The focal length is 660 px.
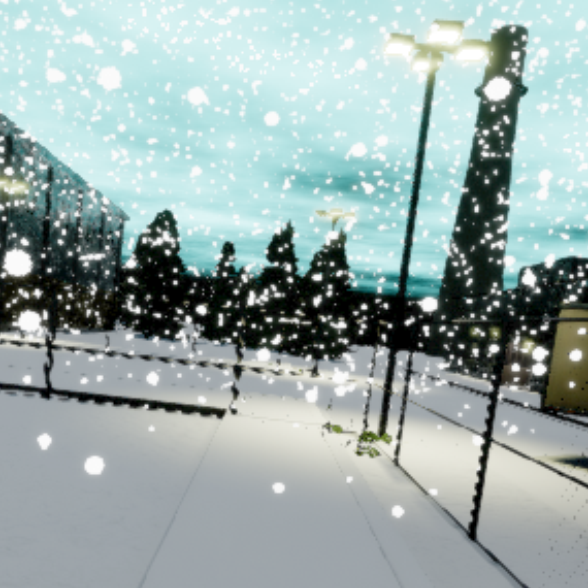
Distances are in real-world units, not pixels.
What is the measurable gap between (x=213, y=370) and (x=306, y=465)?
992 inches

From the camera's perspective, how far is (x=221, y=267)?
73324 millimetres

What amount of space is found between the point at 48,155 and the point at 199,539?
57645mm

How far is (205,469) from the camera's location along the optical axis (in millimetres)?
10572

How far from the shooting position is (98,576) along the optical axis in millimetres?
5912

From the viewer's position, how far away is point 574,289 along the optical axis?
46.3 metres

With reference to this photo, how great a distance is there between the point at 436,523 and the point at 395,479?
110 inches

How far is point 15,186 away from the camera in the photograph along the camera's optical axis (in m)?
42.8

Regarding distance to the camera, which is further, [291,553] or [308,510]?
[308,510]

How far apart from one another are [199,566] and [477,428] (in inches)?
752

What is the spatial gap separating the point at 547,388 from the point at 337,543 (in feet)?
39.8

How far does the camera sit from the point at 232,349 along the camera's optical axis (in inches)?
2588

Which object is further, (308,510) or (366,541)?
(308,510)

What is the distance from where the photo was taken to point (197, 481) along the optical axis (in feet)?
31.7

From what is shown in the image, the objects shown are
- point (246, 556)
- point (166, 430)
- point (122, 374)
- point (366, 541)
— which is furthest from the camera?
point (122, 374)

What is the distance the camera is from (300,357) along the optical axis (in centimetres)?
6422

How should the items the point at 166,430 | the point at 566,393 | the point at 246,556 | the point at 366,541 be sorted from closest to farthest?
1. the point at 246,556
2. the point at 366,541
3. the point at 166,430
4. the point at 566,393

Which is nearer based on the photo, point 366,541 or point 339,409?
point 366,541

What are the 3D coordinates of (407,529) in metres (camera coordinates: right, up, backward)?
(1.59, -3.35, -9.14)

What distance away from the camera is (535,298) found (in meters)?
52.9

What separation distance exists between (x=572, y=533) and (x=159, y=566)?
6959 mm

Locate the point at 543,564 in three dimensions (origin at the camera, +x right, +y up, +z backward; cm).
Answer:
(315, -347, -836)

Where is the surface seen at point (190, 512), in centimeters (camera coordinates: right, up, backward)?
(-131, -281, -800)
